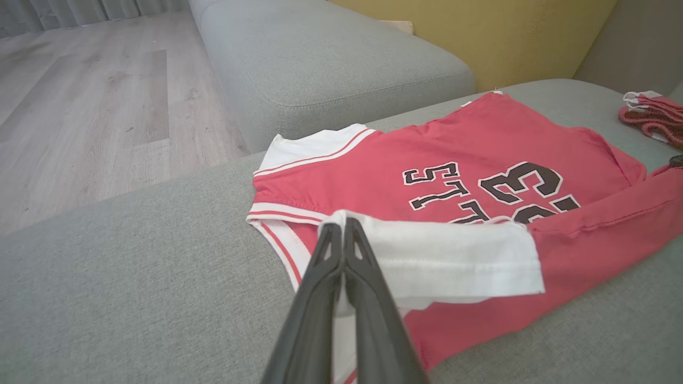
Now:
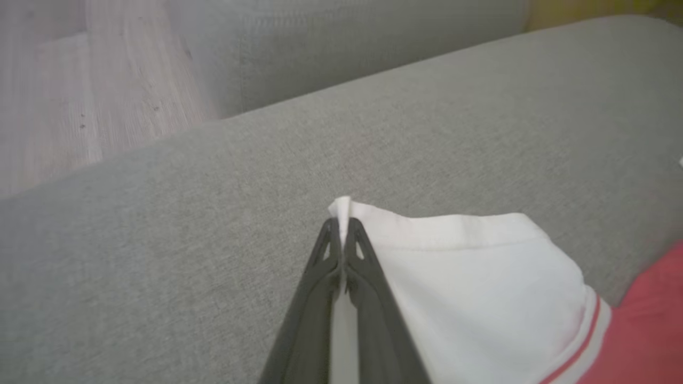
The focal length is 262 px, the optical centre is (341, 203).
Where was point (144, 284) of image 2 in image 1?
[237, 193]
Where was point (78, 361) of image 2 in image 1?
[205, 219]
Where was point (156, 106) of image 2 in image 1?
hidden
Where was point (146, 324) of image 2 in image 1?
[238, 205]
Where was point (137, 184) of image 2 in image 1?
[232, 165]
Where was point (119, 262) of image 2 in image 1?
[225, 188]
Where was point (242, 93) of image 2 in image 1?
hidden
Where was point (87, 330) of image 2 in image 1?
[210, 209]
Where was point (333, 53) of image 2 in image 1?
[336, 123]
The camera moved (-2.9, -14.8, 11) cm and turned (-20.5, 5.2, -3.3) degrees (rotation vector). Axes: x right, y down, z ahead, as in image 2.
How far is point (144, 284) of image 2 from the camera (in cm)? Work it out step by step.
Same point in image 1: (237, 193)
Lens distortion: small
With the camera's turn undone = (237, 193) rotated by (20.5, -5.2, 3.3) degrees = (201, 83)
Parallax in y = 83 - 284 = -201 px
Pixels from centre = 83 - 203 = -120 px
Depth = (focal length * move down - pixels from centre * move ahead) / parallax = (262 * (-14.8) - (-120) * 11) / (-201) = (-3877.6 - (-1320)) / (-201) = -2557.6 / (-201) = 12.7 cm
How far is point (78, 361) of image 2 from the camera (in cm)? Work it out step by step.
Same point in image 1: (205, 219)
Lens distortion: too large to triangulate
Depth by eye ~ 10.8 cm
